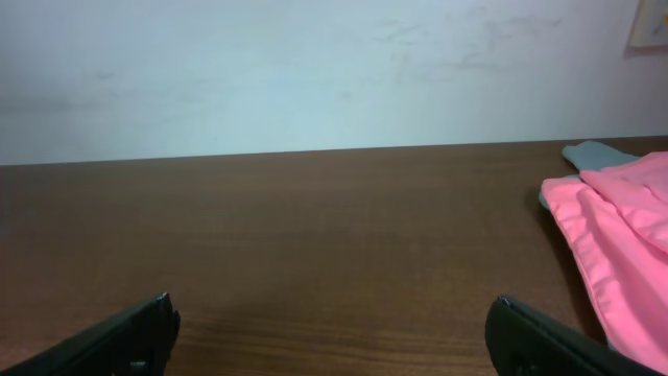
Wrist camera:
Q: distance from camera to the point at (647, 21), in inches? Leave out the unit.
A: 18.2
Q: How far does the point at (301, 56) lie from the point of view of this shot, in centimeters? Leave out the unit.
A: 56.4
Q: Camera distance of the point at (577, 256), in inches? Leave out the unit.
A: 12.2
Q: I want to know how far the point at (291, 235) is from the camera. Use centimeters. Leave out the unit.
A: 42.1
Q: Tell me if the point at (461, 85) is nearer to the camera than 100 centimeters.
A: yep
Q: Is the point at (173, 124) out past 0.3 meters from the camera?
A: yep
